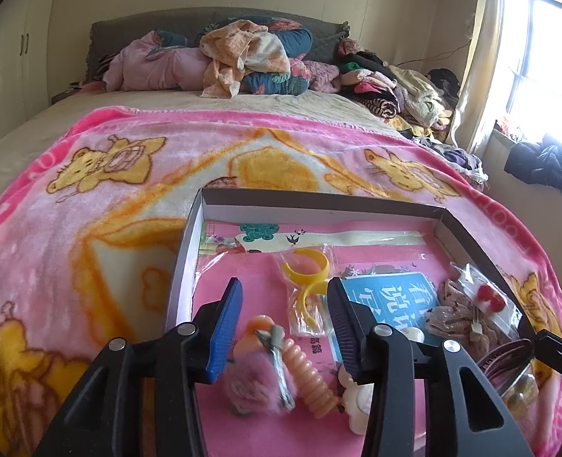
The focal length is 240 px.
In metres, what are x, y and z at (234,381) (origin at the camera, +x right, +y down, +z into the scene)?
(-0.023, 0.076, 0.099)

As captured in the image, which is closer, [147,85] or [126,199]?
[126,199]

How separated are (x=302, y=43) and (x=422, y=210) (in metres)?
1.198

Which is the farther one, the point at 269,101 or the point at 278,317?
the point at 269,101

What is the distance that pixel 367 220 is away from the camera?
0.837 feet

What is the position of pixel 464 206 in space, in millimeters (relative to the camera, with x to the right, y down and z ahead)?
(365, -43, 374)

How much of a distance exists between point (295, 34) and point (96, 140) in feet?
3.681

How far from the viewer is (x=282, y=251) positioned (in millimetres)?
212

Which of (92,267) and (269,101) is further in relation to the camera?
(269,101)

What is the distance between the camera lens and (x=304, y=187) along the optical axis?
31.2 centimetres

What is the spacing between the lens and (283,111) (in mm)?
713

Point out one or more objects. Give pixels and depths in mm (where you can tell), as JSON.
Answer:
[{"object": "fuzzy pink pom-pom clip", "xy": [257, 384], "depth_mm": 96}, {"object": "shallow cardboard box", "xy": [323, 203], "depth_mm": 236}, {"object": "peach spiral hair tie", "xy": [311, 376]}, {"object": "blue booklet", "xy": [393, 294], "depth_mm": 186}]

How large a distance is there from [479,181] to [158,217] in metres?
1.464

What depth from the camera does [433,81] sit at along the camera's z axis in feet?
4.566

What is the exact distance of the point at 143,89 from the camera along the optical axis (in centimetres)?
89.5

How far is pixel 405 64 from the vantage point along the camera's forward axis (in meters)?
1.711

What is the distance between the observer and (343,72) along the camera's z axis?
4.529 ft

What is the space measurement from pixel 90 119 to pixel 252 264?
55.9cm
